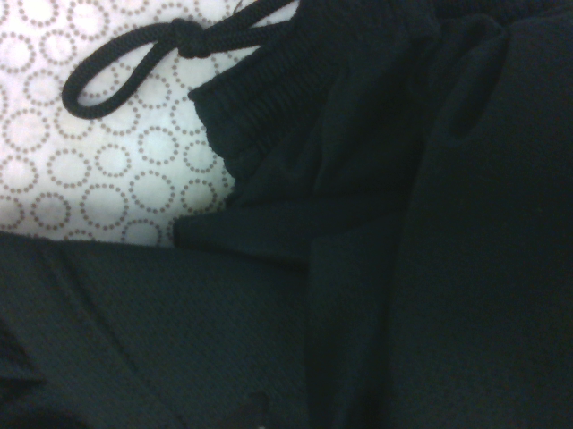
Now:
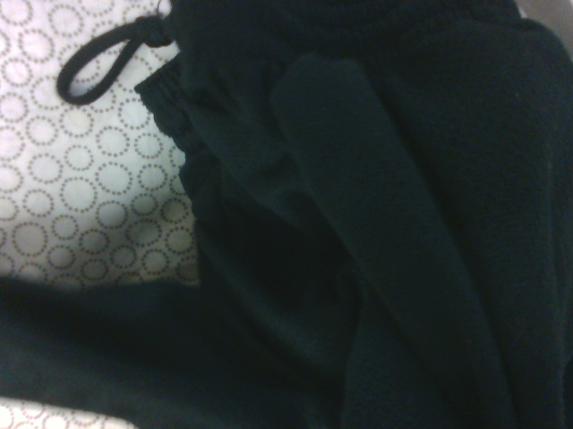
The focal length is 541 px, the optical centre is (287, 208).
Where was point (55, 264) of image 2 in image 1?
hidden
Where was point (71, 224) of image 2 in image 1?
hidden
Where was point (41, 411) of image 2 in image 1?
out of view
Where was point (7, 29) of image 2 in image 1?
out of view
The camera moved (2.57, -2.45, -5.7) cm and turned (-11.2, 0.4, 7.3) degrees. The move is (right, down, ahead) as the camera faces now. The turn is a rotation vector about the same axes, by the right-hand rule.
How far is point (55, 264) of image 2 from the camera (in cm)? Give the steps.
Same point in image 1: hidden, so can't triangulate
Depth: about 26.9 cm
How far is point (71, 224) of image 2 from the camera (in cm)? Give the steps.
Same point in image 1: hidden, so can't triangulate
Depth: about 26.1 cm
